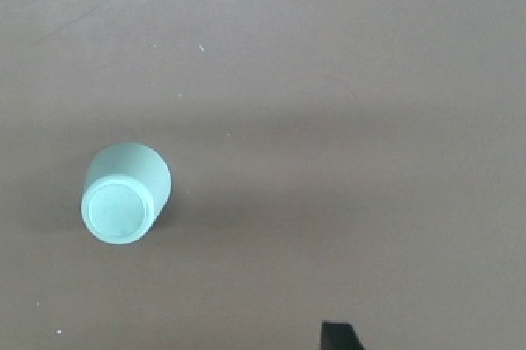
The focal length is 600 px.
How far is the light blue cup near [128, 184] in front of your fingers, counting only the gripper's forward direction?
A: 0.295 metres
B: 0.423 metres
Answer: A: 0.295 metres
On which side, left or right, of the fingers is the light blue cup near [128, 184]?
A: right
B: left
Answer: B: left
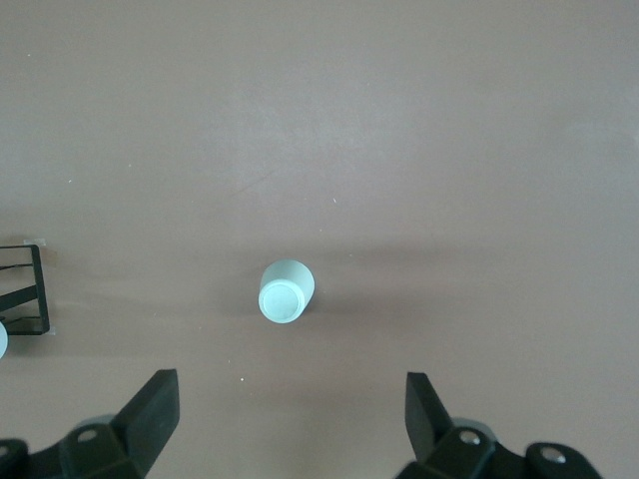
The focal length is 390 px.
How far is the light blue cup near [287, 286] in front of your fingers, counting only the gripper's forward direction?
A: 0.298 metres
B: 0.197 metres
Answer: A: 0.298 metres
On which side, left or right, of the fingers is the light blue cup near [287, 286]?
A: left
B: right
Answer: A: left
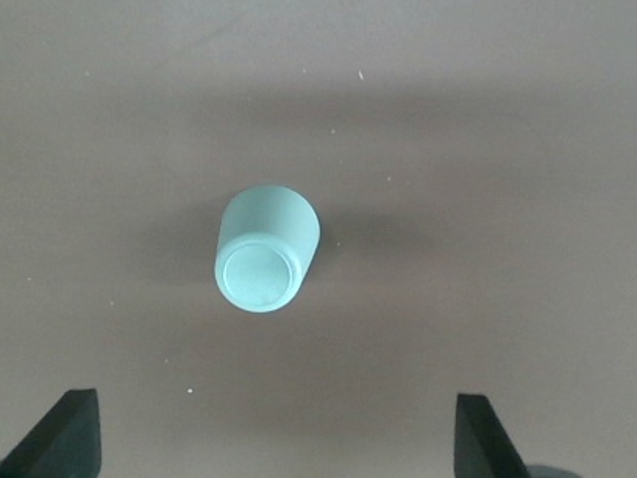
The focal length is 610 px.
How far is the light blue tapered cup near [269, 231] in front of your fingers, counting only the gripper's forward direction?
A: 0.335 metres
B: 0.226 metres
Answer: B: 0.226 metres
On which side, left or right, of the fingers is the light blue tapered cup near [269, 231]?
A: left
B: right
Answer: A: left
